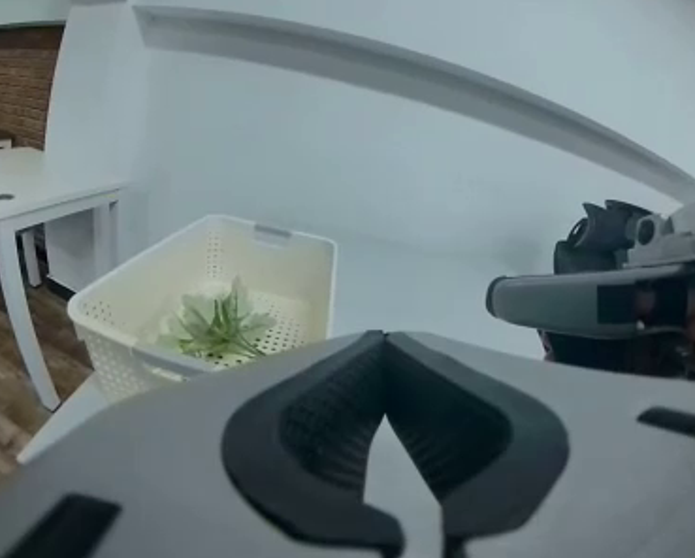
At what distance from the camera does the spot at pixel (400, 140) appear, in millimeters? 1066 mm
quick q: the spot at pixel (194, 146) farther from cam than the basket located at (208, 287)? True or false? true
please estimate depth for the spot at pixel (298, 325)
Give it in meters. 0.520 m
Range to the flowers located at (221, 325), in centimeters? 35.8 cm
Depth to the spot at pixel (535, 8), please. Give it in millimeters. 670 mm
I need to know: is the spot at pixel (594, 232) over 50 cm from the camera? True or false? true
